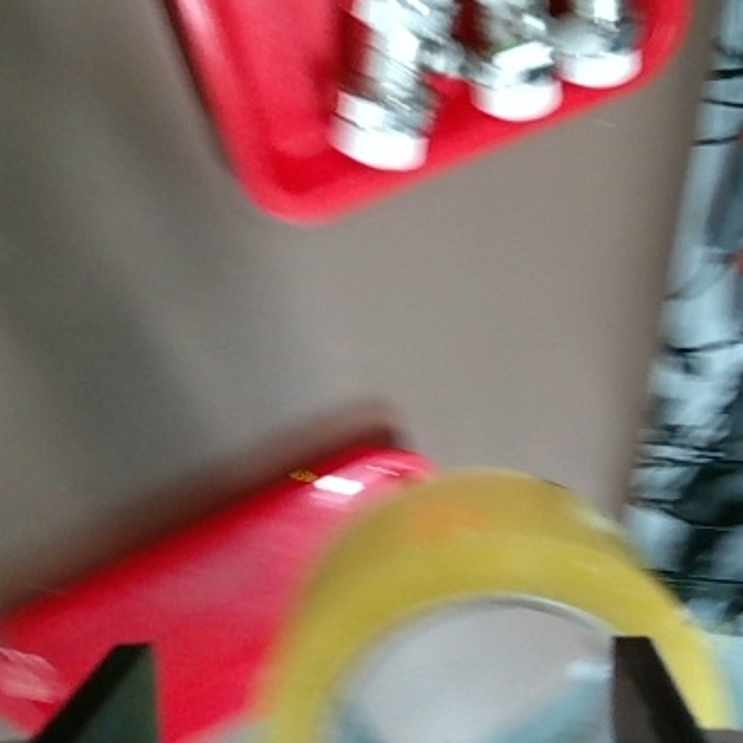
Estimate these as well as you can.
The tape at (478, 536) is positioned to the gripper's right.
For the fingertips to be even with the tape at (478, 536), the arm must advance 0.04 meters.
